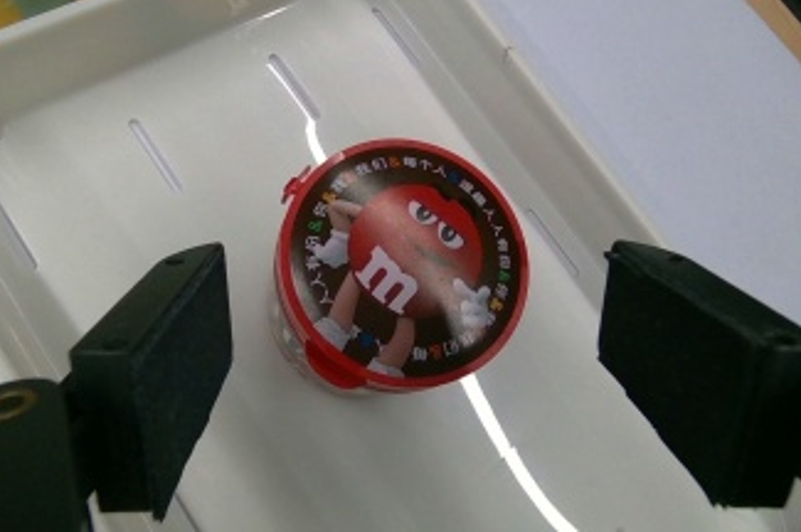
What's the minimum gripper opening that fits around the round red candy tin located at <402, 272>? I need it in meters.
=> 0.064 m
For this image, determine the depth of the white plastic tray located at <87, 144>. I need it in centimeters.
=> 20.0 cm
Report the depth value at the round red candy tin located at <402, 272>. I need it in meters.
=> 0.129 m
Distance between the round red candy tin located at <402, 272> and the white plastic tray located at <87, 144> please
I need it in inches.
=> 5.5 in
